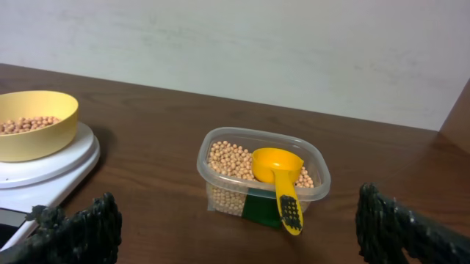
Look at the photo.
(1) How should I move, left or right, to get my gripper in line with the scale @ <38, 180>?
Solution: left
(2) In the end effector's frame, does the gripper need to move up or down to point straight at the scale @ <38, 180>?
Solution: down
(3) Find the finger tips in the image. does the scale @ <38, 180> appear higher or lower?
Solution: higher
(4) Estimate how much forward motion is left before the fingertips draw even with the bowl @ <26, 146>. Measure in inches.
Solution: approximately 6.1 in
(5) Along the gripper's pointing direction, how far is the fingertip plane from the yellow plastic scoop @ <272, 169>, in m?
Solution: approximately 0.164 m
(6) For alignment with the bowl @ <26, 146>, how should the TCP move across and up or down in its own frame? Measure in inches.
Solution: 8.9 in left, 2.0 in down
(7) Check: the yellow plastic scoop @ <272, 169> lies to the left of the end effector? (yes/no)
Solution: no
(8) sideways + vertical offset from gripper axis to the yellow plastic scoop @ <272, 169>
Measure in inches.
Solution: 1.8 in right, 3.4 in down
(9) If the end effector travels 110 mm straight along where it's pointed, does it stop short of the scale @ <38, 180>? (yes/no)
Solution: yes
